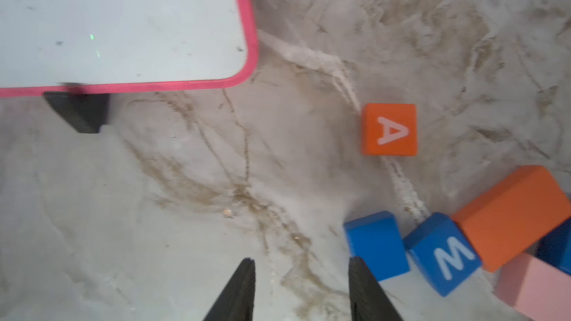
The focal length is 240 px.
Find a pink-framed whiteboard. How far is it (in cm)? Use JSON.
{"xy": [201, 26], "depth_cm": 11.4}
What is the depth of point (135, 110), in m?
0.161
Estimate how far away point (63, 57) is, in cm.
12.5
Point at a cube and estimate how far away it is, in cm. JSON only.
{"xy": [445, 256], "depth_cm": 13.4}
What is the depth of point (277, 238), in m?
0.151
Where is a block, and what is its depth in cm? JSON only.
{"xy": [526, 205], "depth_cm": 13.7}
